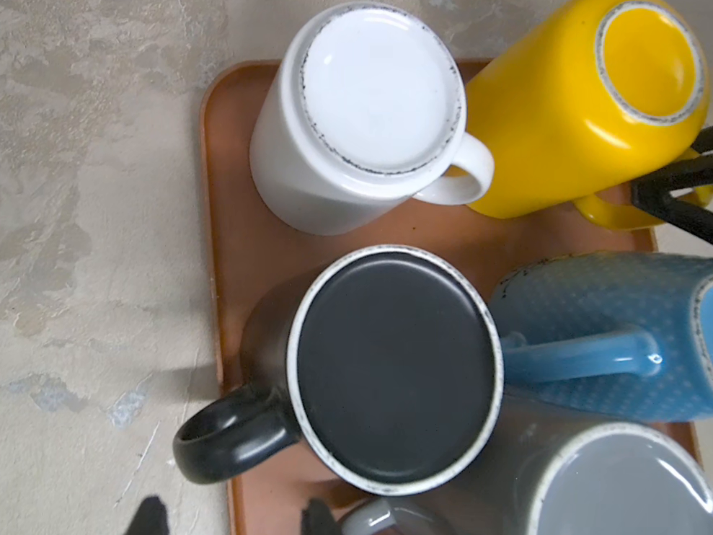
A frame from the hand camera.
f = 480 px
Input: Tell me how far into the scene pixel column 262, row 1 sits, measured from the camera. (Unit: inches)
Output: 11.1 in
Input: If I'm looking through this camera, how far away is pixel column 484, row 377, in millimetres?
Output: 187 mm
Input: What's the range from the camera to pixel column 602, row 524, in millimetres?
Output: 180 mm
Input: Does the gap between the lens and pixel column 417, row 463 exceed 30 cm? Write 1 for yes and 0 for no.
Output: 0
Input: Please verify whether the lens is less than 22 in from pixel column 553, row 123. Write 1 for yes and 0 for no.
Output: 1
